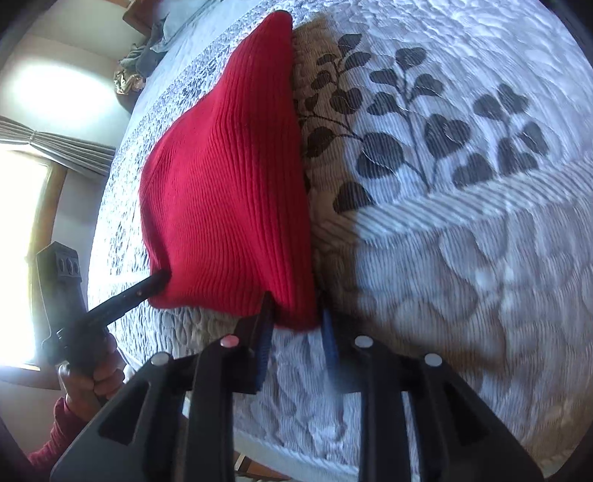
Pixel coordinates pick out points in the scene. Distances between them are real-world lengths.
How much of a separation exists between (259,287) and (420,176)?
4.07 inches

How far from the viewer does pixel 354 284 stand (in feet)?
0.35

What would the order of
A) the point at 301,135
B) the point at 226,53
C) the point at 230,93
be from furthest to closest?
1. the point at 226,53
2. the point at 301,135
3. the point at 230,93

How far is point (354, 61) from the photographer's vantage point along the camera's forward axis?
0.419ft

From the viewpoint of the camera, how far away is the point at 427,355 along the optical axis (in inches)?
2.66

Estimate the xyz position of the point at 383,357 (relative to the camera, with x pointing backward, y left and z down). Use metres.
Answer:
(-0.068, -0.030, 0.040)

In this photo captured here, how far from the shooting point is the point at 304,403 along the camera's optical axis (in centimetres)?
11.4

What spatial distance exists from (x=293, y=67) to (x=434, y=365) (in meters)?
0.23

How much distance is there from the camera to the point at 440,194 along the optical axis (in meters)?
0.09

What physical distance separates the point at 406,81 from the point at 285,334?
17.1 centimetres

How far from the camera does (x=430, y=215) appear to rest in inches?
3.57

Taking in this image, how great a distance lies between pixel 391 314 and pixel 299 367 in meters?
0.06

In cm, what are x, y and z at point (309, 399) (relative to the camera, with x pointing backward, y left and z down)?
(-11.2, -0.8, 9.3)

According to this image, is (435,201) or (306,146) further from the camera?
(306,146)

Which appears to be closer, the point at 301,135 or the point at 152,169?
the point at 301,135

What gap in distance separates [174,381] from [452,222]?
12.9 centimetres

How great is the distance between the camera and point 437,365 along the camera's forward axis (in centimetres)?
6.2

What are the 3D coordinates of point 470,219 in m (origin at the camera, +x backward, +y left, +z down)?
(-0.079, -0.075, -0.009)

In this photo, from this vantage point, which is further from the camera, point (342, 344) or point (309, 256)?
point (309, 256)

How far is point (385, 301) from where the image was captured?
0.10 meters

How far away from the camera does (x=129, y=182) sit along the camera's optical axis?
1.713ft

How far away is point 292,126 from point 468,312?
13.3cm

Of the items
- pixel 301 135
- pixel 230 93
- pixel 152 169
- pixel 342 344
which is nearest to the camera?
pixel 342 344
